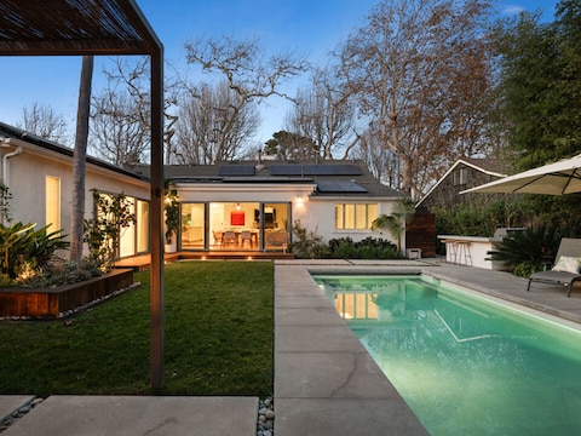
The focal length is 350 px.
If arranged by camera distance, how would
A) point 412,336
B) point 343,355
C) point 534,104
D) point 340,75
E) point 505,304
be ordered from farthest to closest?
point 340,75 > point 534,104 > point 505,304 > point 412,336 > point 343,355

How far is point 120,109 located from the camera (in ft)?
64.5

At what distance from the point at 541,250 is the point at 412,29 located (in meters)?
11.7

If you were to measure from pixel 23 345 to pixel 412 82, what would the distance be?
17160 millimetres

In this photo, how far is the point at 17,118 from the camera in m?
19.5

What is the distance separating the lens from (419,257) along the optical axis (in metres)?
13.4

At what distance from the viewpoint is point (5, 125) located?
24.6 ft

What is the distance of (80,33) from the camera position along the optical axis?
277cm

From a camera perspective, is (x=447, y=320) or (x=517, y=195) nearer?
(x=447, y=320)

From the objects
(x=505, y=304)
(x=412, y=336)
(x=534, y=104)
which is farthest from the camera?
(x=534, y=104)

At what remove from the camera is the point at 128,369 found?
118 inches

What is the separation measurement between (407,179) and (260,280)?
12.4 meters

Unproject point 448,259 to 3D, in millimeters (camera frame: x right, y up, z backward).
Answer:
(5394, -1430, -12490)

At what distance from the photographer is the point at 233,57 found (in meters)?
19.7

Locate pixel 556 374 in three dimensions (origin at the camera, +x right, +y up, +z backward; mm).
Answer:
(2715, -1607, -3793)

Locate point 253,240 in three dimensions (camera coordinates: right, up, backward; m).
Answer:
(-1.54, -0.91, -14.41)

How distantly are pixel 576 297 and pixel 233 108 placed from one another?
19.2 meters

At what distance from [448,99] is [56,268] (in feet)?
56.2

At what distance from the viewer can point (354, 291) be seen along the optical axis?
321 inches

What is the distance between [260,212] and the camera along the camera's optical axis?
1305 centimetres

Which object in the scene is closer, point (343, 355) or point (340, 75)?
point (343, 355)

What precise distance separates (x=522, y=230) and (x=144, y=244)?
11706mm

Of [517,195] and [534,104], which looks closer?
[534,104]
